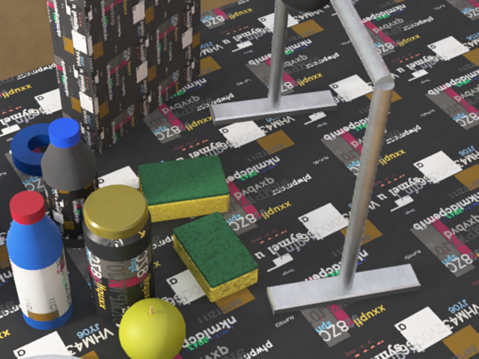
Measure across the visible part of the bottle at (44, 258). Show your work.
True size ~ 4.9 cm
Edges: (11, 266), (63, 254)
Apparent size = sqrt((63 - 11)**2 + (266 - 254)**2) = 53 px
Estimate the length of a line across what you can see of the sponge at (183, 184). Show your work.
True size ~ 6.7 cm
Edges: (180, 160), (188, 216)
Apparent size = sqrt((188 - 180)**2 + (216 - 160)**2) = 57 px
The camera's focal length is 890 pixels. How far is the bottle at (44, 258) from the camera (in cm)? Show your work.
Distance = focal length * true size / apparent size = 890 * 4.9 / 53 = 82.3 cm
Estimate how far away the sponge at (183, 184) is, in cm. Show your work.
Distance = focal length * true size / apparent size = 890 * 6.7 / 57 = 104.6 cm
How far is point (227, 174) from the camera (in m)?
1.054
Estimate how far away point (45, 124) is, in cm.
107.6
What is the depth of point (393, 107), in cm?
115.1
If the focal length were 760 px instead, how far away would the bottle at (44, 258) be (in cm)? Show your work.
Distance = focal length * true size / apparent size = 760 * 4.9 / 53 = 70.3 cm
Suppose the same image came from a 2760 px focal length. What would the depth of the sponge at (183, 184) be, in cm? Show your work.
Distance = focal length * true size / apparent size = 2760 * 6.7 / 57 = 324.4 cm
